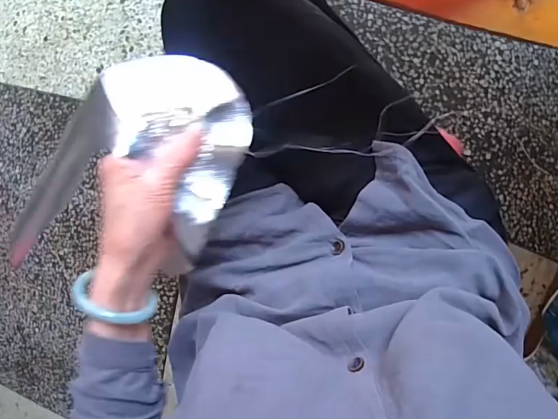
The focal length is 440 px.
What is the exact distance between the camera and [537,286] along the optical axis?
95.3 centimetres

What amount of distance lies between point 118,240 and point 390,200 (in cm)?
20.6

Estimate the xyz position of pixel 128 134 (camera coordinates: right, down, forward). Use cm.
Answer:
(-11.1, -5.7, 31.0)

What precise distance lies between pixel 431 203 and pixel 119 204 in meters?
0.23

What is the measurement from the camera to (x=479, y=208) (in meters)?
0.36

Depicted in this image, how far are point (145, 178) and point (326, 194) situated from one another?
158 millimetres

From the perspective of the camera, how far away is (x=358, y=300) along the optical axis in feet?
1.07

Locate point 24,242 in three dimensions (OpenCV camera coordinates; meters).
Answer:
(-0.254, 0.024, 0.387)

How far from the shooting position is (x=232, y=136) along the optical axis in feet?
1.09

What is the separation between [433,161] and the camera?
365 millimetres

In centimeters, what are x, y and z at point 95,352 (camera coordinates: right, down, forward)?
(-14.6, 10.8, 31.3)

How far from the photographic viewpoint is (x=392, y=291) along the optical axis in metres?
0.32

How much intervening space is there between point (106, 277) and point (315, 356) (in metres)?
0.16

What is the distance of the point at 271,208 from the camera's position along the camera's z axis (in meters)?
0.40

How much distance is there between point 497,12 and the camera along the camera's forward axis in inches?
9.45

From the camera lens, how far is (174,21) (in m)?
0.39
